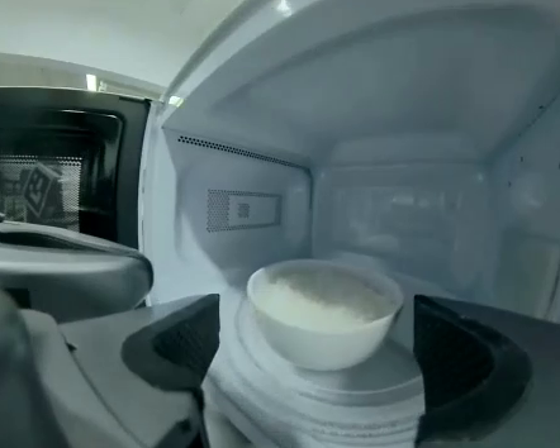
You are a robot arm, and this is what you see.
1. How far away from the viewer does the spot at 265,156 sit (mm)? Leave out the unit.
268
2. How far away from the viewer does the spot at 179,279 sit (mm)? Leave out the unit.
205
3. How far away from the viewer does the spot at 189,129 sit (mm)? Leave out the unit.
169
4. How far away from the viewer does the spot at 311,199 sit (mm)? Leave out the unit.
346
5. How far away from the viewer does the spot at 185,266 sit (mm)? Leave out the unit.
212
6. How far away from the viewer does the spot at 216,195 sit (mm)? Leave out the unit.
232
